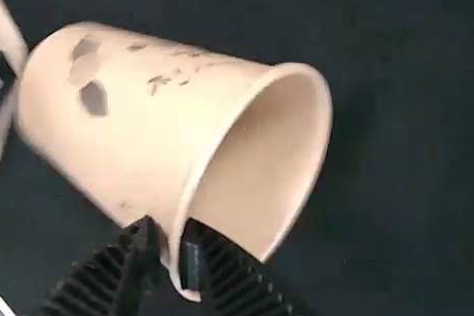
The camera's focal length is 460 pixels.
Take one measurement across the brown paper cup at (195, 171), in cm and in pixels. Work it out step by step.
True size: about 12.3 cm
Edge pixels: (26, 138), (307, 193)
Apparent size = sqrt((307 - 26)^2 + (193 - 138)^2) = 286 px
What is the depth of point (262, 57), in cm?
19.8
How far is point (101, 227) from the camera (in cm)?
23.9
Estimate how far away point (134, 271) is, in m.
0.115
